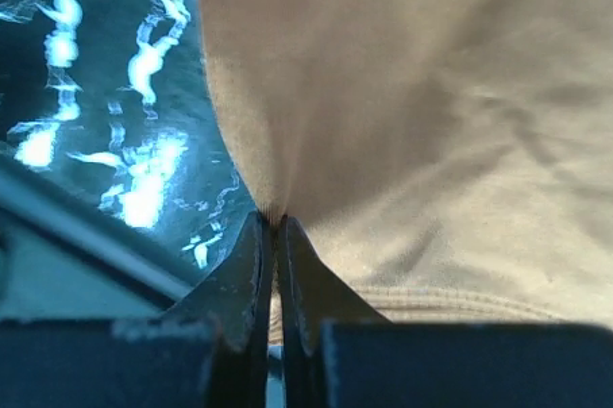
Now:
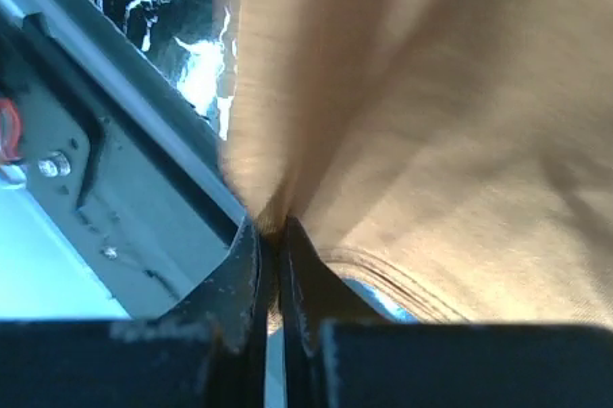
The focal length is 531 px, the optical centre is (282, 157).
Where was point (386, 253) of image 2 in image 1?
hidden
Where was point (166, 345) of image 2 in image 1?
on the gripper
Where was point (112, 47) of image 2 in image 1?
[4, 166]
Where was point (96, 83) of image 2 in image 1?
out of view
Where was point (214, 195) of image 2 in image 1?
[133, 272]
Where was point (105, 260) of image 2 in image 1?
hidden
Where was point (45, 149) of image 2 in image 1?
out of view
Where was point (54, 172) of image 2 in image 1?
out of view
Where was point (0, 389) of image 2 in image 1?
on the gripper
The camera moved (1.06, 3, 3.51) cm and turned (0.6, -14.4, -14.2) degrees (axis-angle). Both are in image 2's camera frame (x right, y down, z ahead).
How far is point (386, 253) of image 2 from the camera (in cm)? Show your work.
Same point in image 1: hidden, so can't triangulate
Estimated depth ~ 18.4 cm
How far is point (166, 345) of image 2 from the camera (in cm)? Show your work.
Same point in image 1: it moves with the camera, so can't triangulate
Estimated depth ~ 3.2 cm
